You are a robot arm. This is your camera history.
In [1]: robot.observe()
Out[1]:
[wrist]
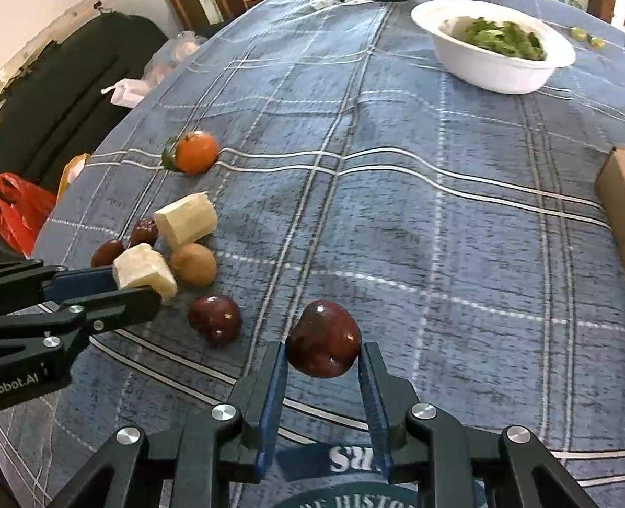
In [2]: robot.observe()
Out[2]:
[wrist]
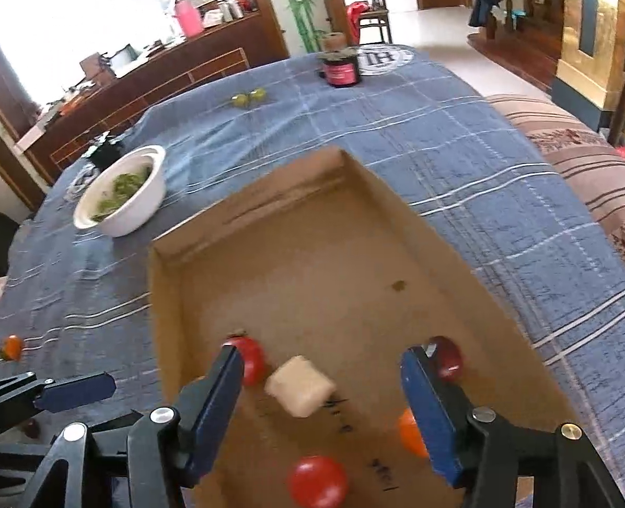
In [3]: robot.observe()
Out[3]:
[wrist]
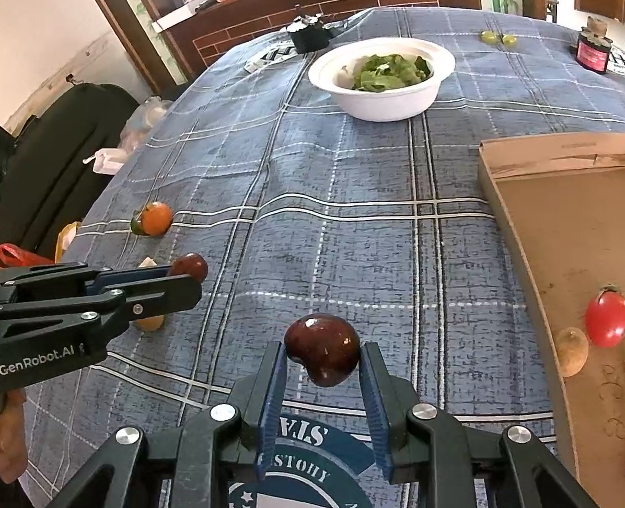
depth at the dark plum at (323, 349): 11.4 cm
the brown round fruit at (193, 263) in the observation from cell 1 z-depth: 17.7 cm
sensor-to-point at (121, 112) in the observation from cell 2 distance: 99.7 cm
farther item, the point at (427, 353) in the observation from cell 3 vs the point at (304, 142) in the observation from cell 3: the point at (304, 142) in the observation from cell 3
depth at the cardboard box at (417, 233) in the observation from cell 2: 22.9 cm
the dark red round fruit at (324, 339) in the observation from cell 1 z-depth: 11.2 cm
